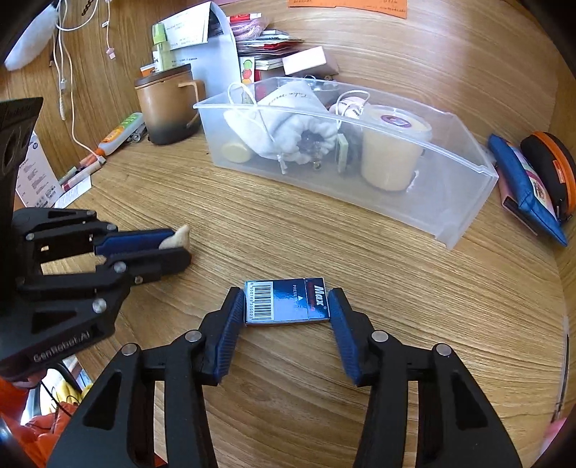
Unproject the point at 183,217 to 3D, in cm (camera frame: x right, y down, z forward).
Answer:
(-8.8, -1.9, 17.9)

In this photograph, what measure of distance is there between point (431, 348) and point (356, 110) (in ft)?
0.702

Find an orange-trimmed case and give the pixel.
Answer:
(550,158)

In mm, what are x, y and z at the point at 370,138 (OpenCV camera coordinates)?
(57, -67, 129)

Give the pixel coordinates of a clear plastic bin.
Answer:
(464,215)

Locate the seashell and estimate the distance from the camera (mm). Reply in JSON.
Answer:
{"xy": [178, 236], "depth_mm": 135}

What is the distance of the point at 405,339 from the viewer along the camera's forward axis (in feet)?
0.358

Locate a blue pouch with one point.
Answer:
(521, 183)

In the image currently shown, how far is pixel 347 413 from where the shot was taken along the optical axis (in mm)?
85

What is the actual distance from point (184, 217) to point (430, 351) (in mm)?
195

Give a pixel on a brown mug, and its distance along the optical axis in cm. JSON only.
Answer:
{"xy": [166, 104], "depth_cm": 23.2}

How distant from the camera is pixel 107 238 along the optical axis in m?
0.105

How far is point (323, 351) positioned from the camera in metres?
0.109

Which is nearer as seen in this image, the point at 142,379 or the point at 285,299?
the point at 142,379

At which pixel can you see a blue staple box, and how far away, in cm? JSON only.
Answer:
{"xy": [286, 302], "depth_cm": 12.1}

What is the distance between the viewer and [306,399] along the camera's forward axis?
0.092 meters

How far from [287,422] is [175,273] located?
110mm

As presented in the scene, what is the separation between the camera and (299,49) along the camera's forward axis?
0.302 meters

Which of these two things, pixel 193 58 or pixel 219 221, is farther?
pixel 193 58

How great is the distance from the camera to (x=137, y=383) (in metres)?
0.050

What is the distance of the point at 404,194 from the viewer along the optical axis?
14.8 centimetres

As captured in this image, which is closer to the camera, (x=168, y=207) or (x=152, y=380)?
(x=152, y=380)

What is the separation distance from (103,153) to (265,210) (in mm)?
342
